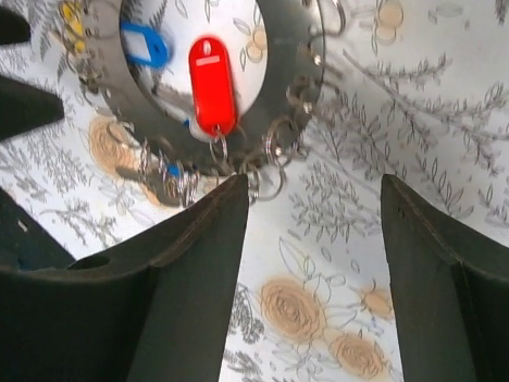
Current distance from fingertips to the red key at pixel column 209, row 58? Roughly is fine. Write numbers in words.
Nine centimetres
Lateral offset, tool tip to the blue tag at pixel column 153, row 56? Roughly is fine. Write numbers in words.
Left eight centimetres
What is the distance between the camera and the blue tag at pixel column 153, row 56? Roughly is fine. Write numbers in words.
Twenty-two centimetres
